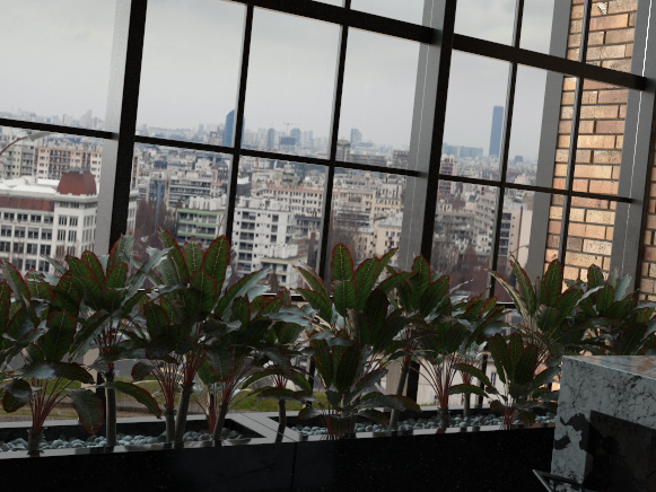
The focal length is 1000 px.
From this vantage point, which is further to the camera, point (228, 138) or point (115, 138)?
point (228, 138)

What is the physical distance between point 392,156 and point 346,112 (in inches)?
10.5

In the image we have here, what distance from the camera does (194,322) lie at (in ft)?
9.60

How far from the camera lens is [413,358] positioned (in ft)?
12.3

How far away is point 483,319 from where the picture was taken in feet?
11.4

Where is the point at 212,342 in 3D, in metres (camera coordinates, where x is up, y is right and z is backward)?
(-0.30, -0.36, -3.14)

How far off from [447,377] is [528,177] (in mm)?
1076

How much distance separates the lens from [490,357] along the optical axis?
379 cm

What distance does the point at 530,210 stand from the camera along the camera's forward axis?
13.9ft

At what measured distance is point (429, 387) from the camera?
4029 mm

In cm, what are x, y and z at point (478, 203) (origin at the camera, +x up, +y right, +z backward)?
(17, 62, -408)

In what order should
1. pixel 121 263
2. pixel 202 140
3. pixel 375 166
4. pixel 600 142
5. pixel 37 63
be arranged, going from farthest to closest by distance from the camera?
pixel 600 142 → pixel 375 166 → pixel 202 140 → pixel 37 63 → pixel 121 263

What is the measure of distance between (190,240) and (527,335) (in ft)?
4.46

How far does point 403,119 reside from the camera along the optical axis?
151 inches

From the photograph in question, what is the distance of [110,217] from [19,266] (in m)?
0.31

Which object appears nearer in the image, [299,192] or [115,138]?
[115,138]

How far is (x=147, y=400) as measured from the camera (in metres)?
2.74

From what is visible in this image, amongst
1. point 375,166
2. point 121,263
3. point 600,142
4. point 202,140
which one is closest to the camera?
point 121,263

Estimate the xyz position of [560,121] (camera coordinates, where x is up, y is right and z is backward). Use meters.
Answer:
(0.54, 1.00, -4.27)

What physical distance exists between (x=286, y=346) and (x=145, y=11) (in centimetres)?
115

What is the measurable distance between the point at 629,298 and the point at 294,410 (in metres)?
1.44

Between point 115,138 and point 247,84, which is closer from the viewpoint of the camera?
point 115,138

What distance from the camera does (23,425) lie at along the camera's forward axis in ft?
9.66
